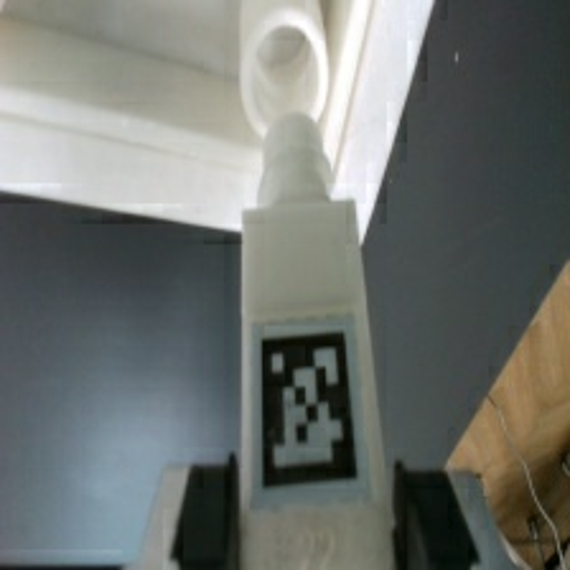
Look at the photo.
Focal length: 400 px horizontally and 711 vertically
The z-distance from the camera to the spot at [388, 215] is 222 mm.
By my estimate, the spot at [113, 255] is 219 mm from the camera.
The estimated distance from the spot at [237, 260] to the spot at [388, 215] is 85 mm.
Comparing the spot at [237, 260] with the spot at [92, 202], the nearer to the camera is the spot at [92, 202].
